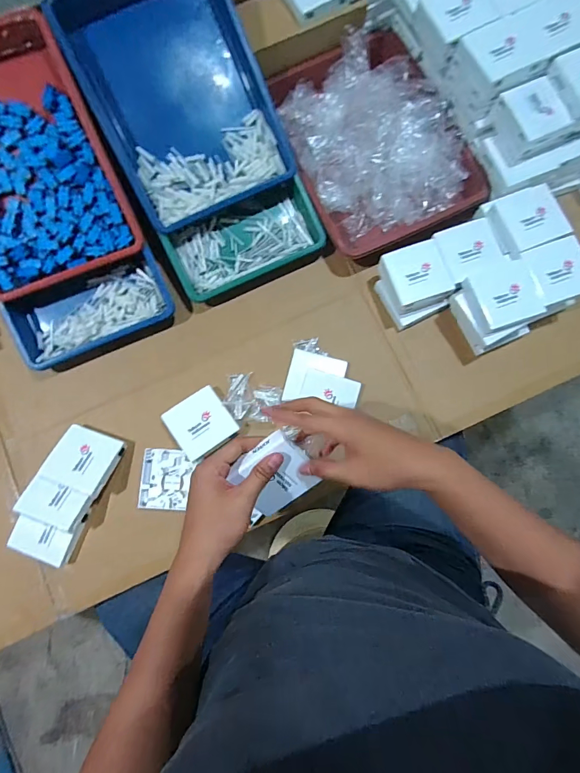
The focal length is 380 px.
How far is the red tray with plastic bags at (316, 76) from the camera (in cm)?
63.3
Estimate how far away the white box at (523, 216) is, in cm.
55.6
